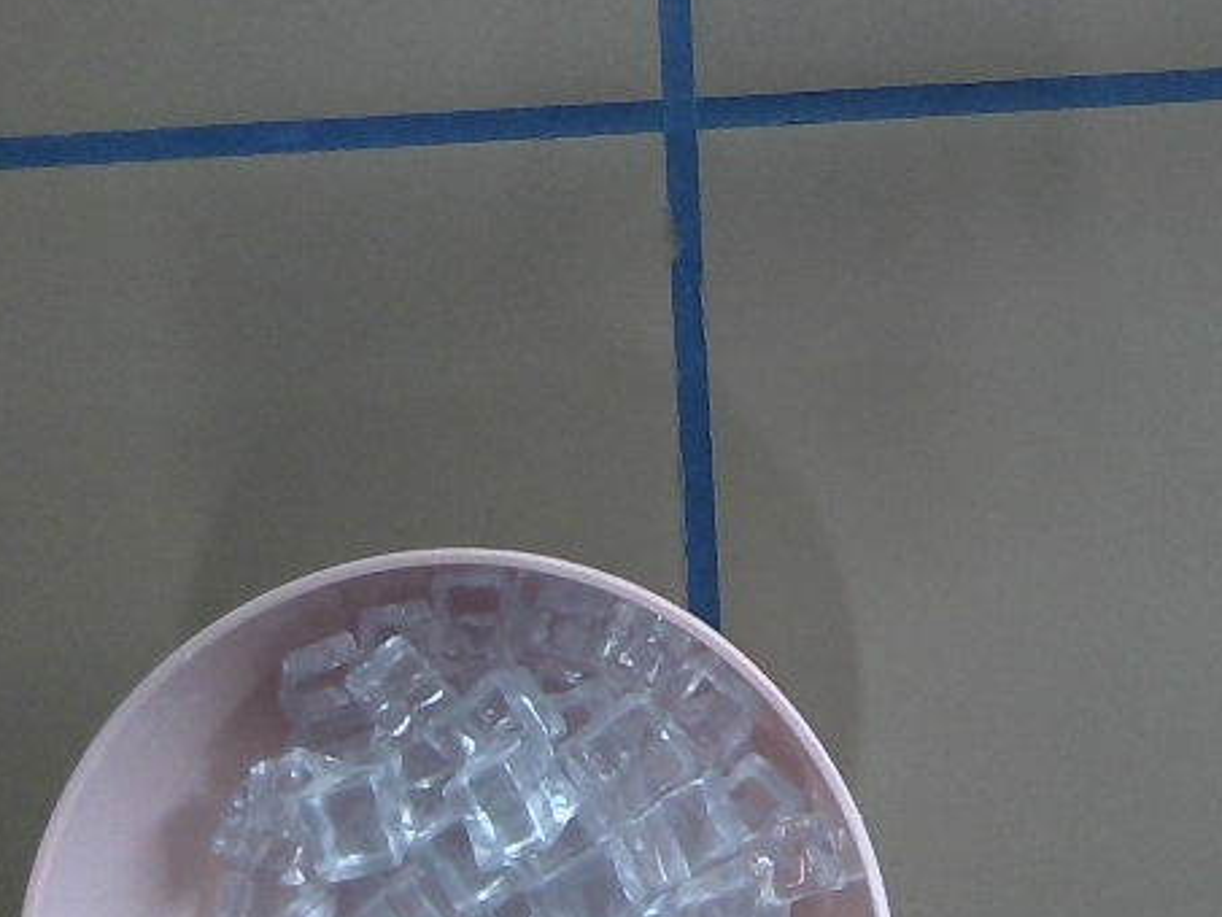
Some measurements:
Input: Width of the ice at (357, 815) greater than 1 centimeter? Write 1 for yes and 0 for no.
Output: 1
